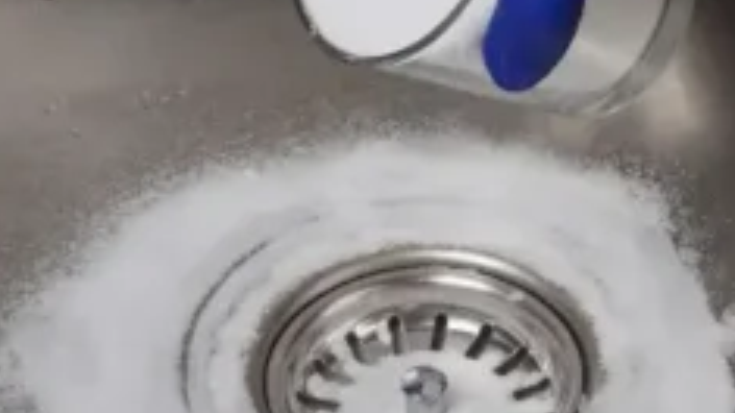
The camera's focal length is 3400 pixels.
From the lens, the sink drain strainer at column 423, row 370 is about 86.3 centimeters away.
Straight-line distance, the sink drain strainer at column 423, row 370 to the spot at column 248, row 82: 10.7 centimeters.
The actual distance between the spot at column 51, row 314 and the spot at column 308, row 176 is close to 8.2 centimeters.
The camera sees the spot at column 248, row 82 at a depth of 92.8 centimeters.
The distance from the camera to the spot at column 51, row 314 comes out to 86.5 centimeters.
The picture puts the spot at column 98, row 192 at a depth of 90.0 centimeters.
